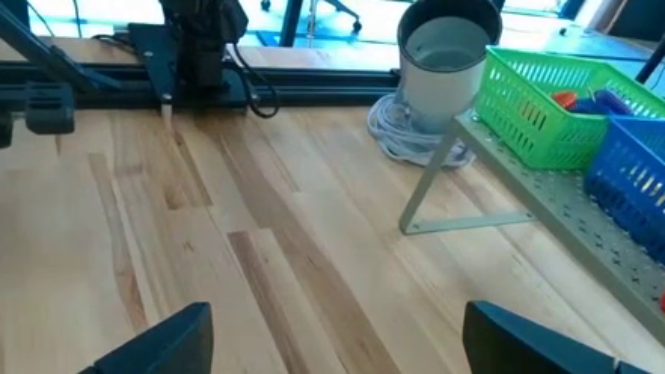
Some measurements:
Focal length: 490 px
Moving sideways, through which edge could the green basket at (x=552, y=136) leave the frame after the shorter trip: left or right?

Right.

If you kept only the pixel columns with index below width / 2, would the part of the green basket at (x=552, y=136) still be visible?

No.

